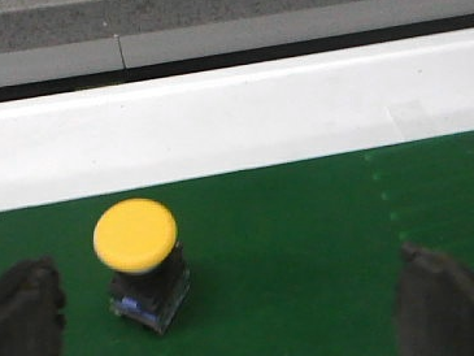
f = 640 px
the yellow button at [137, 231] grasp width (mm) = 36
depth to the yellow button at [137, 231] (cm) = 27.9
